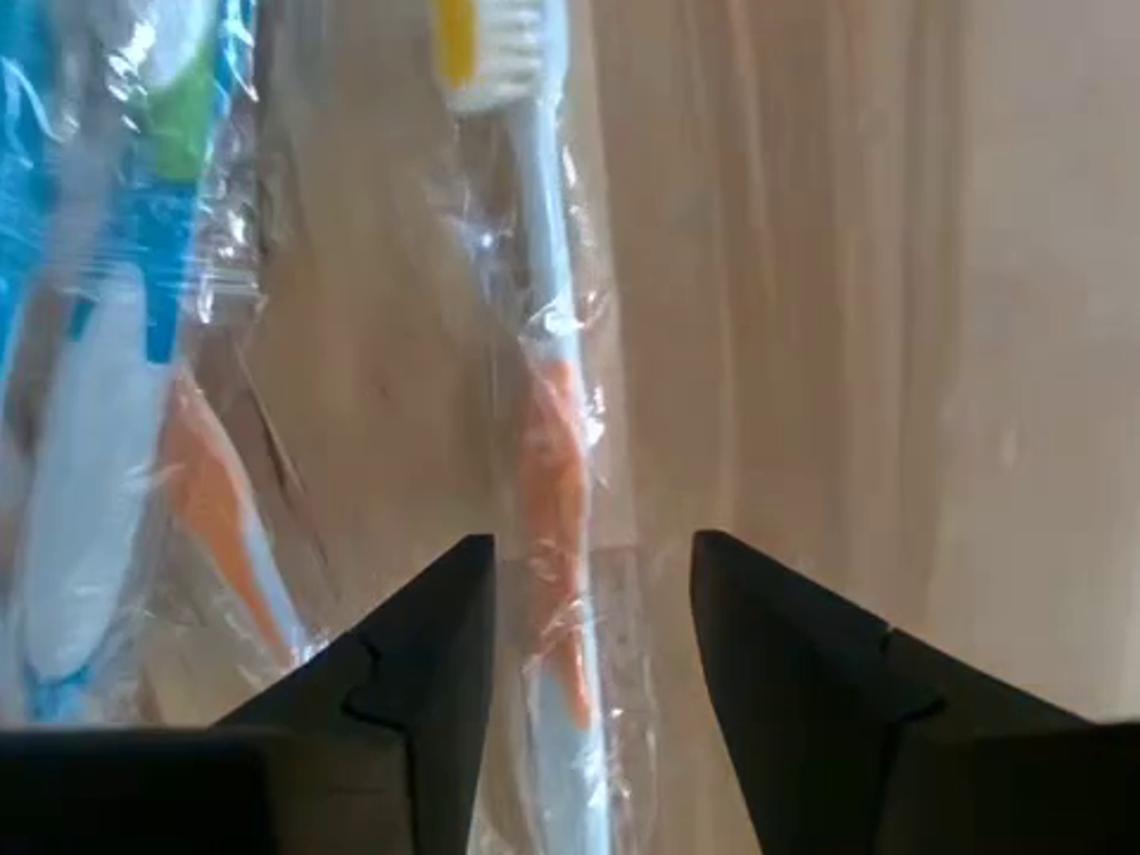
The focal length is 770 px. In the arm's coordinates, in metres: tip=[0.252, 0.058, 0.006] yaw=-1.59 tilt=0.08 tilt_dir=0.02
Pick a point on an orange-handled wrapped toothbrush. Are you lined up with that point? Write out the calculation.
Orange-handled wrapped toothbrush: pixel (549, 452)
Where the gripper would land: (597, 512)
Gap right in the picture: about -0.008 m
Gap up in the picture: about 0.010 m
Picture right, in the arm's axes = (cos(yaw), sin(yaw)) = (cos(-1.59), sin(-1.59)) = (-0.019, -1.000)
Picture up, in the arm's axes = (-sin(yaw), cos(yaw)) = (1.000, -0.019)
Move = gap right * picture right + gap up * picture up = -0.008 * (-0.019, -1.000) + 0.010 * (1.000, -0.019) = (0.010, 0.008) m
Target = tip + move = (0.252, 0.058) + (0.010, 0.008) = (0.262, 0.066) m
Length of the move = sqrt(0.010^2 + 0.008^2) = 0.013 m
Lined up (within 0.02 m)? 0.013 < 0.02, so yes
